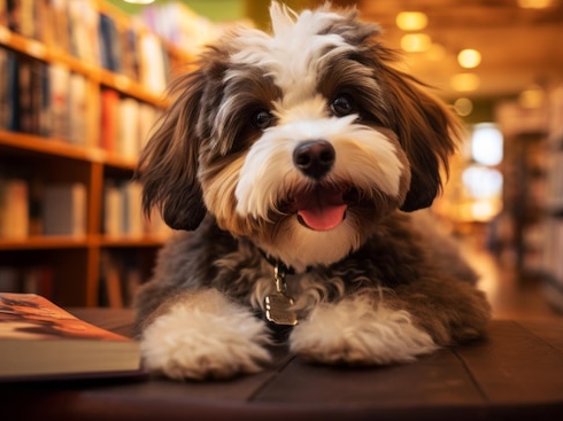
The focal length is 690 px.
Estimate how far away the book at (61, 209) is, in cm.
398.8
